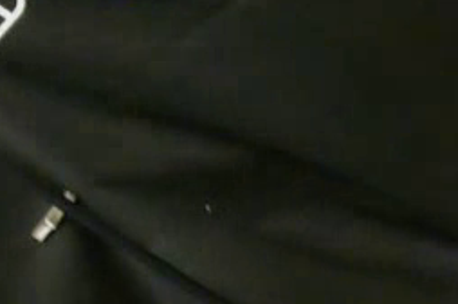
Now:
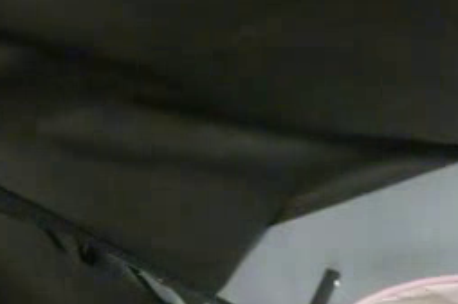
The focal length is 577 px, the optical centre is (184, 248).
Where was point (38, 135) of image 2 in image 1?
[258, 235]
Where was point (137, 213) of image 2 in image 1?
out of view
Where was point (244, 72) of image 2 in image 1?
out of view
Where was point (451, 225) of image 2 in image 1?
out of view
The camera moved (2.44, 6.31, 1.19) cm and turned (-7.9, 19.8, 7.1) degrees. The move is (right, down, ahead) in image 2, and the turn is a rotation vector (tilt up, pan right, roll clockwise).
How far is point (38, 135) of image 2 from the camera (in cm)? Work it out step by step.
In image 1: (258, 235)
Lens distortion: too large to triangulate
Depth ≈ 94.7 cm
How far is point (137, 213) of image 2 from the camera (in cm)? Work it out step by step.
In image 1: out of view, so can't triangulate
Depth ≈ 113.5 cm
